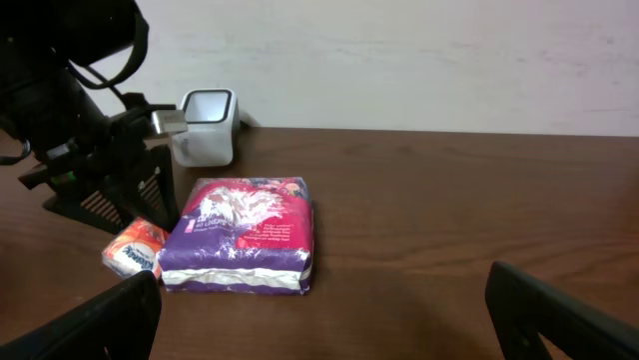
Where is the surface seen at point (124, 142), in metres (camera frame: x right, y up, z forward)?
(-0.155, 0.029, 0.260)

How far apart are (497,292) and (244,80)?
55.3 centimetres

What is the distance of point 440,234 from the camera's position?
0.359 m

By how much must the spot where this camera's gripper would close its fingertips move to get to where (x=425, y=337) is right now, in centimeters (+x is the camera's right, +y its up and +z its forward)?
(8.8, -9.2, 16.3)

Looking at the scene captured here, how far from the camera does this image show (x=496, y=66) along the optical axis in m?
0.523

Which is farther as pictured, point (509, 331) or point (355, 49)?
point (355, 49)

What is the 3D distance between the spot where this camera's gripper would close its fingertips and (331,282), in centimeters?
22.0

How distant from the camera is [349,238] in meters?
0.356

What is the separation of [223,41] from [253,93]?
0.318 ft

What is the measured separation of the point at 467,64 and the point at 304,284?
1.478 feet

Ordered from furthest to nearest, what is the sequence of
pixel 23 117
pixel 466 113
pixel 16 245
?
pixel 466 113, pixel 16 245, pixel 23 117

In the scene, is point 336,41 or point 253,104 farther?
point 253,104

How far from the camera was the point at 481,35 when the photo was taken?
501 millimetres

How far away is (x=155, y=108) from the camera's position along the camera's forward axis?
29.6cm

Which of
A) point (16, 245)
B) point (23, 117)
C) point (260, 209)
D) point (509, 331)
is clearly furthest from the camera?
point (16, 245)

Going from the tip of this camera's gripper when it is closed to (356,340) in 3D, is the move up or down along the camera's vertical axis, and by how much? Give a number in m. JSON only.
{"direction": "down", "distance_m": 0.093}

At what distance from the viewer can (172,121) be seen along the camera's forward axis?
0.313 metres

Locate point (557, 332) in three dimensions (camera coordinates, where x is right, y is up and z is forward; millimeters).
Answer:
(50, -32, 67)

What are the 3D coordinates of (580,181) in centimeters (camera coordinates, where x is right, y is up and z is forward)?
(36.8, -0.4, 44.7)

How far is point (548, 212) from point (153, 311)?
0.445m

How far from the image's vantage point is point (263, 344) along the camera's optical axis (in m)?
0.254

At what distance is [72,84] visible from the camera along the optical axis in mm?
240

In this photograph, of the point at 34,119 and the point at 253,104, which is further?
the point at 253,104

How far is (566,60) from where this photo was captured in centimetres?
51.0

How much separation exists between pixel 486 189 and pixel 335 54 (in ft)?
1.022

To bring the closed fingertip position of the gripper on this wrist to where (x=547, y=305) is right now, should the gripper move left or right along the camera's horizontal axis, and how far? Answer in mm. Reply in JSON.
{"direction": "right", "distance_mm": 50}

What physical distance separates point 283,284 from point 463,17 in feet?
1.547
